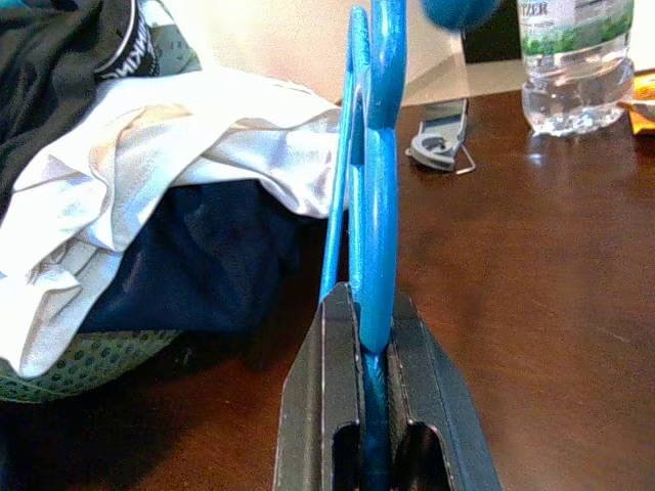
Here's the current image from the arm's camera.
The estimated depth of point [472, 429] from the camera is 0.064 m.
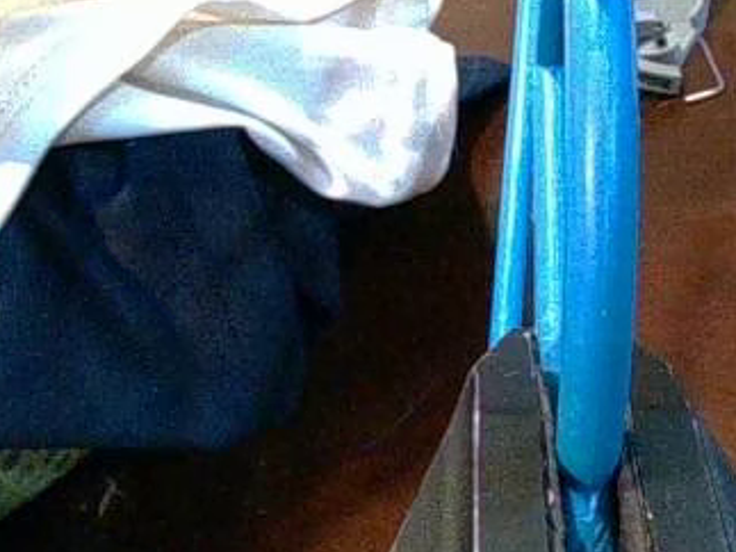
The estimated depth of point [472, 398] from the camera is 0.087 m.
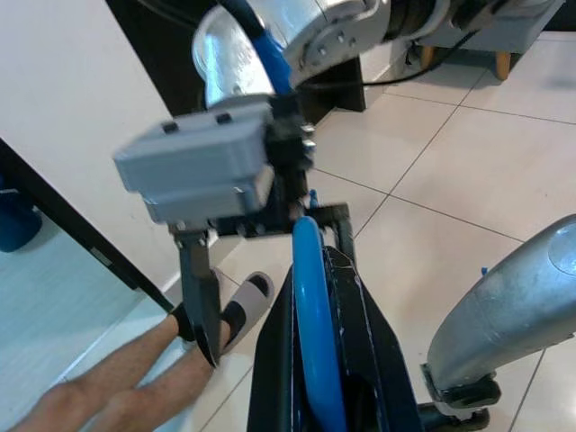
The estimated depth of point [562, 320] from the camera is 0.311 m.
